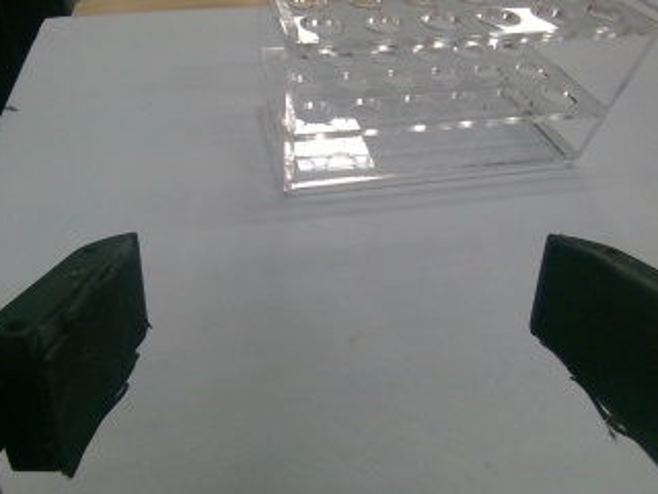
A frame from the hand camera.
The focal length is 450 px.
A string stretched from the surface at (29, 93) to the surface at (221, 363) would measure 213 mm.
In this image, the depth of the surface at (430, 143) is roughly 237 mm.
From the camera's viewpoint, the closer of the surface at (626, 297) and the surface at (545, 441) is the surface at (626, 297).
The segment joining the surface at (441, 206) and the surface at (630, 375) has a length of 139 mm.
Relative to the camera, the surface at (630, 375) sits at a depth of 79 mm.
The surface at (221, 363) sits 149 mm from the camera.
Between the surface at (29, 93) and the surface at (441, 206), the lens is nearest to the surface at (441, 206).
